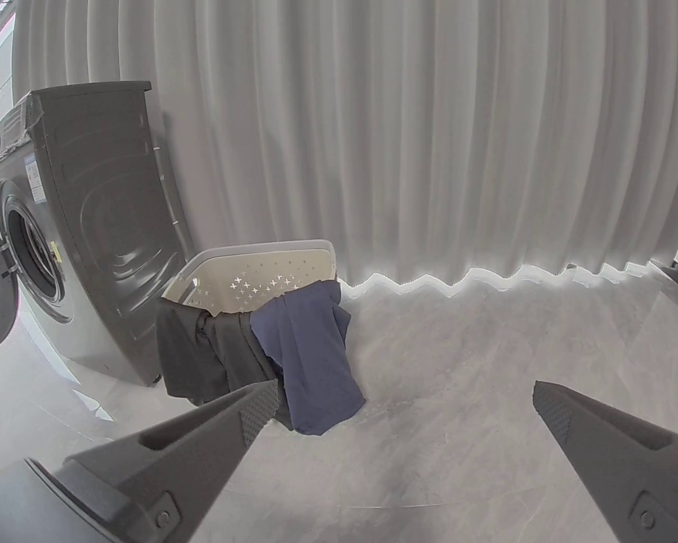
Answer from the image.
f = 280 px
From the lens, the spot at pixel (423, 17) is about 557 millimeters away.
The spot at pixel (283, 168) and the spot at pixel (423, 17) are 637 millimeters apart.
Measured point to point, the spot at pixel (612, 375) and the spot at pixel (293, 15) are 1444 millimeters apart.
When the spot at pixel (563, 300) and the spot at pixel (612, 375) are compared by distance to the camera, the closer is the spot at pixel (612, 375).
The spot at pixel (423, 119) has a depth from the camera of 732 millimeters.
distance from the spot at pixel (423, 119) to the spot at pixel (563, 300) is roughly 875 millimeters
